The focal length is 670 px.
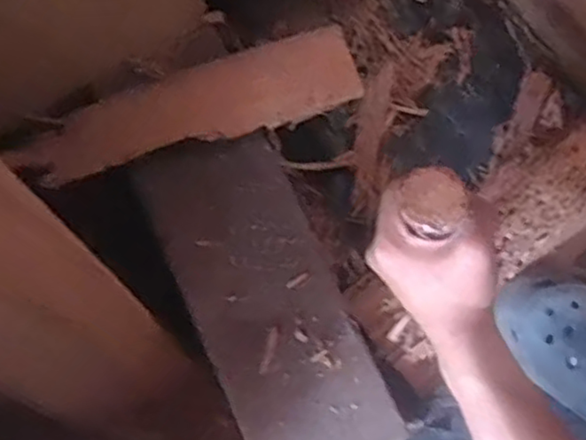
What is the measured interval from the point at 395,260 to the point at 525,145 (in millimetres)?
281

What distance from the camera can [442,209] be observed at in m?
0.38

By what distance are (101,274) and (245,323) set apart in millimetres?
117

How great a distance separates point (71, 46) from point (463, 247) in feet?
1.15

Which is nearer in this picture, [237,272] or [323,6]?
[237,272]

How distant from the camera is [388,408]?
50.6 cm

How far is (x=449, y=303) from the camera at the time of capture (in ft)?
1.28

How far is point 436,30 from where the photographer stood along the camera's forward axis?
25.53 inches

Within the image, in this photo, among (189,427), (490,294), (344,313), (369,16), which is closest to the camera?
(490,294)

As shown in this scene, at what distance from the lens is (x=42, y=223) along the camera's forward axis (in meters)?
0.42

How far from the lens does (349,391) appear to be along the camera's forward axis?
1.674 feet

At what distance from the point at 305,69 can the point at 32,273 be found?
265mm

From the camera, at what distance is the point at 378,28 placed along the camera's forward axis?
2.160 feet

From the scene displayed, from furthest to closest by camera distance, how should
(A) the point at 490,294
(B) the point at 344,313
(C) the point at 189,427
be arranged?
(C) the point at 189,427 → (B) the point at 344,313 → (A) the point at 490,294

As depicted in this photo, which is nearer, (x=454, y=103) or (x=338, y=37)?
(x=338, y=37)

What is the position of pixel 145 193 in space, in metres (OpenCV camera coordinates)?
(-0.117, -0.020, 0.550)

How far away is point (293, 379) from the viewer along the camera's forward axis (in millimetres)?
513

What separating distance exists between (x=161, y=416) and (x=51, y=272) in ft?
0.68

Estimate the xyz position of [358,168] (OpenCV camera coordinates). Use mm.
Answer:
(60, -47, 615)

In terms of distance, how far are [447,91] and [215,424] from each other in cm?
37.5

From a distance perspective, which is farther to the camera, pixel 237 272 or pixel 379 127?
pixel 379 127

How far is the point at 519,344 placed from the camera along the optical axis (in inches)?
20.59

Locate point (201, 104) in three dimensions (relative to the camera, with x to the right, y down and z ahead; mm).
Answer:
(-73, -93, 557)
